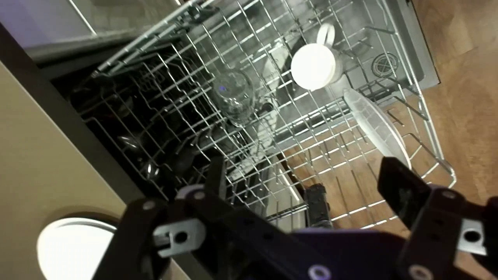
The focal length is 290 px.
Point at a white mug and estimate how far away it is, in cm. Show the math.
Position in the image: (317, 66)
Edges: (291, 63), (338, 52)
Apparent size = √((338 - 291)² + (63 - 52)²) = 48 px
Actual size ≈ 8.6 cm
Distance = focal length · actual size / apparent size = 290 · 8.6 / 48 = 52.0 cm
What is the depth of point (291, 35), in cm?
60.3
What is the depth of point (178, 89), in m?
0.655
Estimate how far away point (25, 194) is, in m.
0.424
